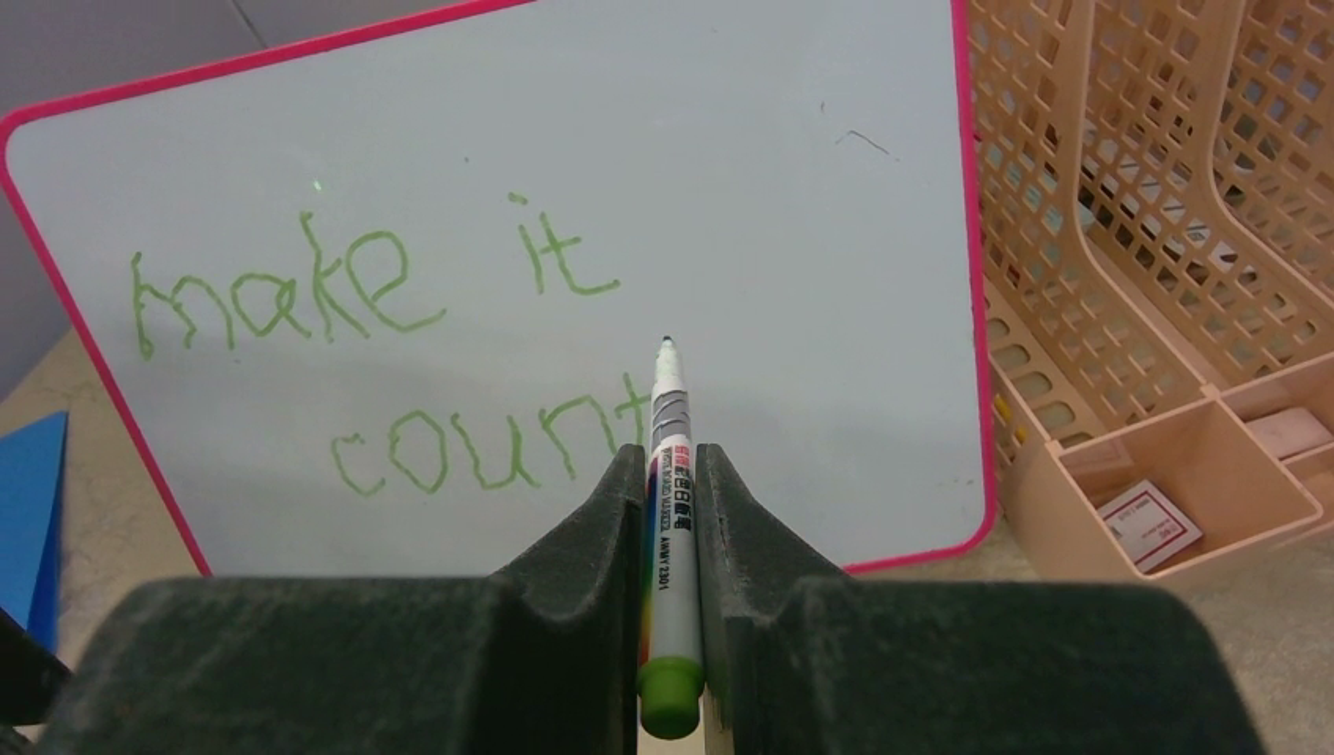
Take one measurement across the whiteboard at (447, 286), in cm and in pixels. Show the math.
Real size ≈ 42.4 cm
Opposite edges: (63, 292), (977, 280)
Size in pixels = √((977 - 63)² + (292 - 280)²) = 914 px
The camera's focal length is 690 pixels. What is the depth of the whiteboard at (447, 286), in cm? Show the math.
Depth = focal length · real size / size in pixels = 690 · 42.4 / 914 = 32.0 cm
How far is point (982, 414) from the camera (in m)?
0.331
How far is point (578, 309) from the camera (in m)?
0.317
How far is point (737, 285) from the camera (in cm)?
31.2
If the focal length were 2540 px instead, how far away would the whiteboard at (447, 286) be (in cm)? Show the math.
Depth = focal length · real size / size in pixels = 2540 · 42.4 / 914 = 117.8 cm
